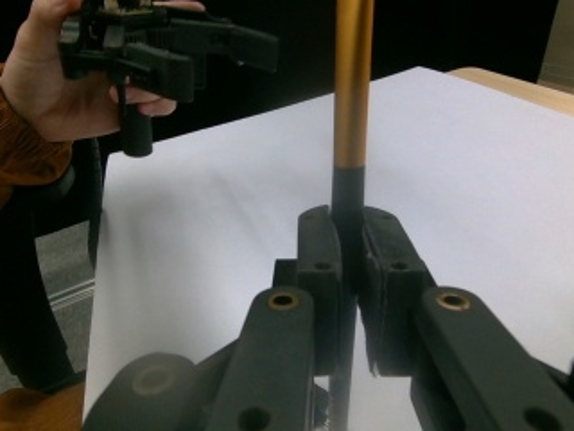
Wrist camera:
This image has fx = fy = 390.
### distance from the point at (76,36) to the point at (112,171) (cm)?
30.9 cm

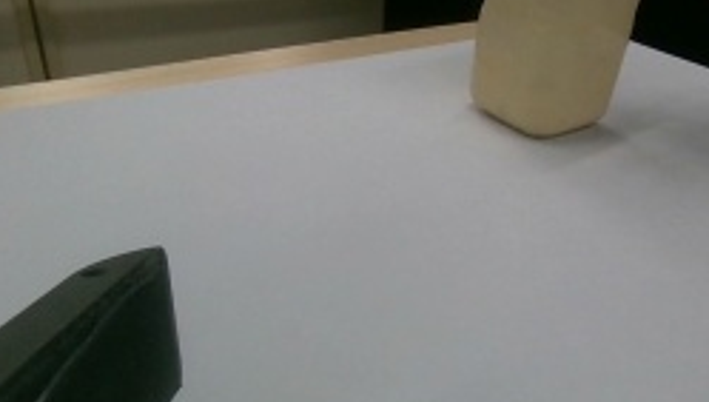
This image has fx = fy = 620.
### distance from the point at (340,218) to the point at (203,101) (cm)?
16.8 cm

